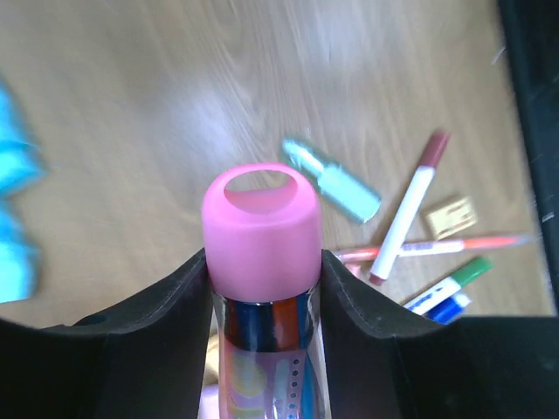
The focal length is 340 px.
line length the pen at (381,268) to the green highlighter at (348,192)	2 inches
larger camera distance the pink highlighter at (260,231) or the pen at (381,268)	the pen
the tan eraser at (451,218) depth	10 inches
